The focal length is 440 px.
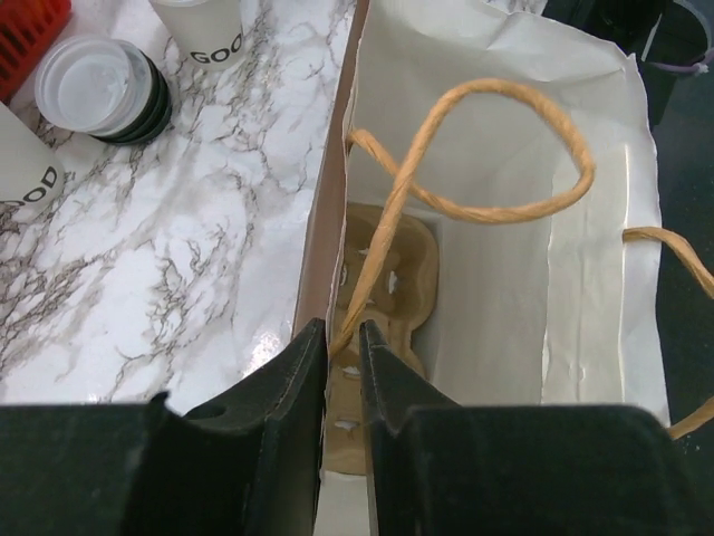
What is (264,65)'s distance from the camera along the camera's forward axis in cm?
45.6

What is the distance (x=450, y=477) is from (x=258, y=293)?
39.1 cm

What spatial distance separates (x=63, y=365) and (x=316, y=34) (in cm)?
41.2

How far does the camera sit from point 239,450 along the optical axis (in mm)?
47

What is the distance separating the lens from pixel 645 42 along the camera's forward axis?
482 millimetres

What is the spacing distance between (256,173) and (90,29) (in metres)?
0.24

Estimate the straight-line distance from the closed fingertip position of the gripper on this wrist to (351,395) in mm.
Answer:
249

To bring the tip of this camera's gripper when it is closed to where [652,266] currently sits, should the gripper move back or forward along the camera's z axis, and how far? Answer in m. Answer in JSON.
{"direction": "forward", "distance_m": 0.042}

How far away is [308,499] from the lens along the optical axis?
98mm

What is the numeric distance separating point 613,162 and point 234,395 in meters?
0.21

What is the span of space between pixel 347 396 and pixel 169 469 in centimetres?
35.7

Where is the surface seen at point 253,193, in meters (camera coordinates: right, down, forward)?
(-0.104, -0.078, 0.427)

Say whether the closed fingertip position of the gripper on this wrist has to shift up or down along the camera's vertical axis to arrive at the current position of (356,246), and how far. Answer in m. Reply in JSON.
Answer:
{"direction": "up", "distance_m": 0.043}

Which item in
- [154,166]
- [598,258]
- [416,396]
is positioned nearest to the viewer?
[416,396]

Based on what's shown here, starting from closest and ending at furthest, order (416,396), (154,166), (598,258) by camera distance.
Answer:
(416,396) → (598,258) → (154,166)

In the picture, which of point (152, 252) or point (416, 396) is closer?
point (416, 396)

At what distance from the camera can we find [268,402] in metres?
0.08

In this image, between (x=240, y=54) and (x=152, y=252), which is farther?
(x=240, y=54)

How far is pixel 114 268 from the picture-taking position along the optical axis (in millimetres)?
405

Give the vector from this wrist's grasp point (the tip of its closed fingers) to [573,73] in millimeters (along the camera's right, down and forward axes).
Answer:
(110, -116, 60)

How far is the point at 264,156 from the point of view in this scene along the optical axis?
0.44 metres

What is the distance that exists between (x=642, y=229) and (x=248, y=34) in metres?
0.44

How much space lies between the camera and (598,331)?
7.90 inches

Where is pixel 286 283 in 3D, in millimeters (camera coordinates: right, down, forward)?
(-69, 9, 411)

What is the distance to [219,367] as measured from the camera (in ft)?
1.29

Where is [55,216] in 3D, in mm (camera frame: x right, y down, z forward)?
(-290, -54, 412)
